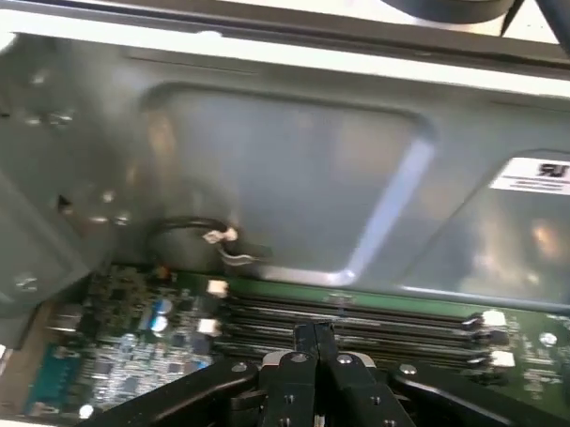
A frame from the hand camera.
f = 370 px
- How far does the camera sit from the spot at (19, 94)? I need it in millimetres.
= 97
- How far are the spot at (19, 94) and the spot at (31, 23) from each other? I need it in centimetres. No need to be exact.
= 2
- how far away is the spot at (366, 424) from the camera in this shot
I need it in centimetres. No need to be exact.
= 8
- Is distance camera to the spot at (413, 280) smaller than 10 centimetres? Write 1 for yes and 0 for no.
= 0
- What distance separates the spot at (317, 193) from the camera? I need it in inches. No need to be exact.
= 6
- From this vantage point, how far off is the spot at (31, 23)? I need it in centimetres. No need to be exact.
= 8
